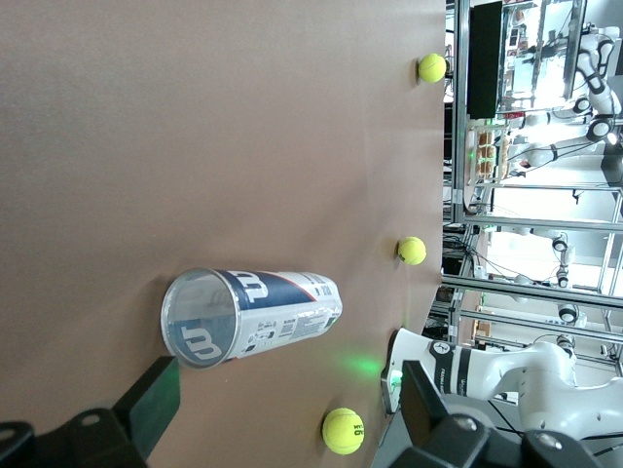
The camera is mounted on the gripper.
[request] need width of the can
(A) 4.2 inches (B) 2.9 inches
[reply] B
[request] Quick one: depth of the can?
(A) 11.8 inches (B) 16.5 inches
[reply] A
